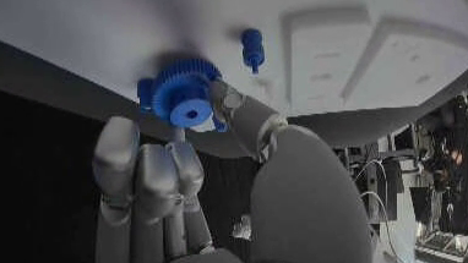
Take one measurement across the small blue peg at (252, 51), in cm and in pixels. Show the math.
True size ≈ 2.4 cm
Endpoints: (250, 28), (255, 74)
Apparent size = √((255 - 250)² + (74 - 28)²) = 46 px
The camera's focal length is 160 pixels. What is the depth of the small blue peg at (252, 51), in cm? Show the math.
Distance from the camera = focal length × true size / apparent size = 160 × 2.4 / 46 = 8.3 cm
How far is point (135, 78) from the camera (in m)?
0.133
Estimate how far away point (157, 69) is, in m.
0.123
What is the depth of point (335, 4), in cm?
6.1
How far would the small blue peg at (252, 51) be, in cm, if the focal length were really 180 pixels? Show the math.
Distance from the camera = focal length × true size / apparent size = 180 × 2.4 / 46 = 9.4 cm
